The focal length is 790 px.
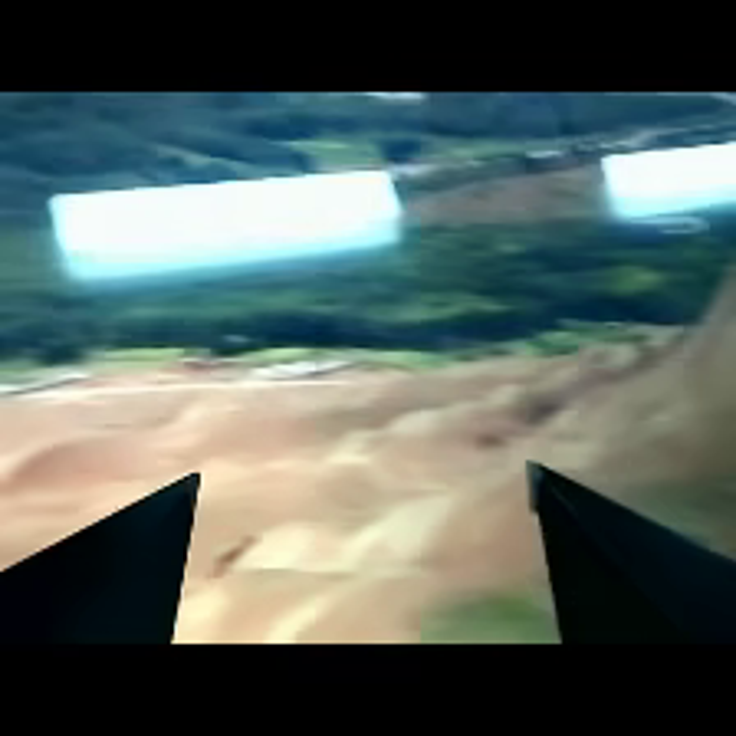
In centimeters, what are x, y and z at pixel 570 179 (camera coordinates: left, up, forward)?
(-13.5, 12.0, 47.0)

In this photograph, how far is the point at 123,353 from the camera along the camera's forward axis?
0.359m

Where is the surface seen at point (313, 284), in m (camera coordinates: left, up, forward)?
(0.015, 0.049, 0.399)

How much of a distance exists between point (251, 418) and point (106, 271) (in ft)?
0.313

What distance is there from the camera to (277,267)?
0.394 meters

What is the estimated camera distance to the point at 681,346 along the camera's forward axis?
470 mm

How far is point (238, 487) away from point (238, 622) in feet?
0.195

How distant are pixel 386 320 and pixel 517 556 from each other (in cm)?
13.8

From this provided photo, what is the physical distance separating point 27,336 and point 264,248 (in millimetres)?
119

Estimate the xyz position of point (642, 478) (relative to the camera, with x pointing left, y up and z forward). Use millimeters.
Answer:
(-166, -54, 438)

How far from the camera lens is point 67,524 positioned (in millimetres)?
334

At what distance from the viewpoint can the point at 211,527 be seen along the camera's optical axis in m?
0.354

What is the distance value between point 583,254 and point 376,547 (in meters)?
0.215

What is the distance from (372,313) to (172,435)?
12.0cm

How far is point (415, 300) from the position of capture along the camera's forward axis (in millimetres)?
416

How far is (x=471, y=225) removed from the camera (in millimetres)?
440

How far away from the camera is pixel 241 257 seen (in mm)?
388

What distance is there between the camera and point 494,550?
1.304 feet
